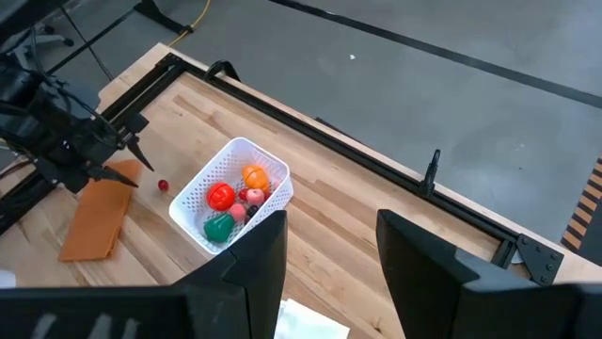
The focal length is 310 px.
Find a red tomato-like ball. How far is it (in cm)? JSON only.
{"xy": [220, 194], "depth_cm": 57.7}
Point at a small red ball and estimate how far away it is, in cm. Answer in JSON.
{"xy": [164, 185], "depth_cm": 65.6}
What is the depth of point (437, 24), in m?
2.046
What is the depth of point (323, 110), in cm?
183.8
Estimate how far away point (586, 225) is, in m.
1.300
